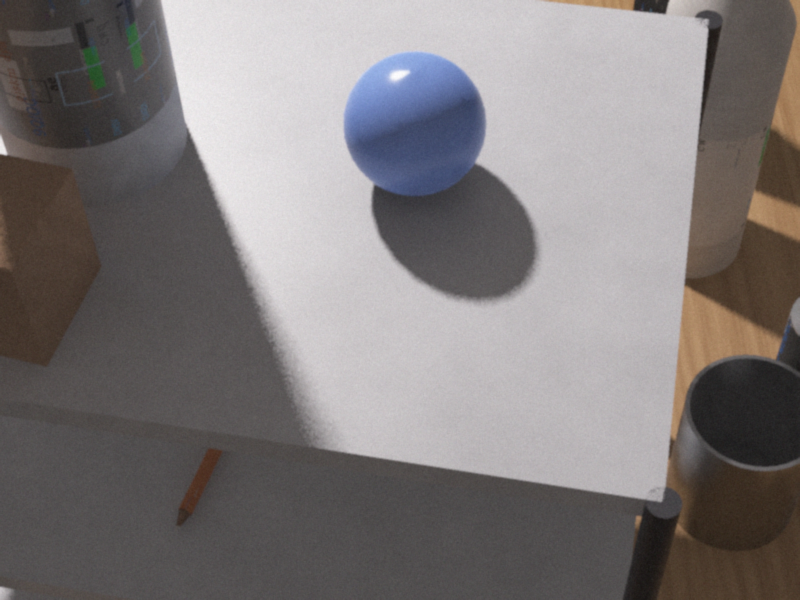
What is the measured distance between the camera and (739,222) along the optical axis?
1.094 m

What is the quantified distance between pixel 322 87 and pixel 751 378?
404mm

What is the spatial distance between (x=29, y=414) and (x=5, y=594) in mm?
387

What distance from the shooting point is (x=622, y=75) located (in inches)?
28.51

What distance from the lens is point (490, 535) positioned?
77.1 centimetres

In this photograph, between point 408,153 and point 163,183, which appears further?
point 163,183

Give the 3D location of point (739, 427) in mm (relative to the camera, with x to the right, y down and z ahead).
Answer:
(243, 91, 1015)

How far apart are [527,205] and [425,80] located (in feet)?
0.272

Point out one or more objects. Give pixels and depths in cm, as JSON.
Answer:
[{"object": "ball", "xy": [414, 123], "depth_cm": 62.6}]

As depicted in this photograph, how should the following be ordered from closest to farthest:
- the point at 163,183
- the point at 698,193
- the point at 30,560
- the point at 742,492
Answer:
1. the point at 163,183
2. the point at 30,560
3. the point at 742,492
4. the point at 698,193

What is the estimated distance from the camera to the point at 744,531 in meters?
0.958

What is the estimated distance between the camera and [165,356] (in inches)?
24.49

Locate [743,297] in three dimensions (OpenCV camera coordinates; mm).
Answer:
(271, -2, 1116)

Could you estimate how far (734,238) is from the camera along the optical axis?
3.636 feet

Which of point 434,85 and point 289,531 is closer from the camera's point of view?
point 434,85

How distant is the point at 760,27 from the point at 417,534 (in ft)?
1.372

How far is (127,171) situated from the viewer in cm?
66.6

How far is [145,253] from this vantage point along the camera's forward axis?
0.659 m
